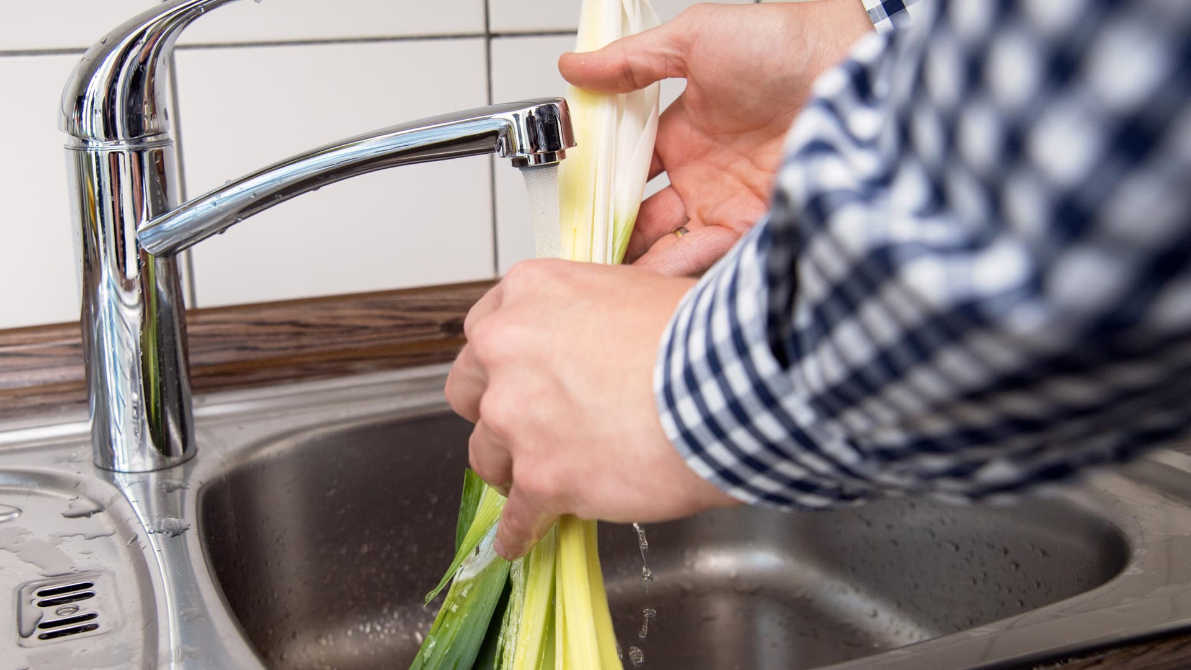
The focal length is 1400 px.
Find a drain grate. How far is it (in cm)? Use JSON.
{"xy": [61, 609], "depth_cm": 57.0}
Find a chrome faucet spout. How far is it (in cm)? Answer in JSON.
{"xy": [370, 155], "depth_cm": 59.1}
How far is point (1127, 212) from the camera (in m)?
0.333
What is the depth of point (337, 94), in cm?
75.4
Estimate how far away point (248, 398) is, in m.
0.745
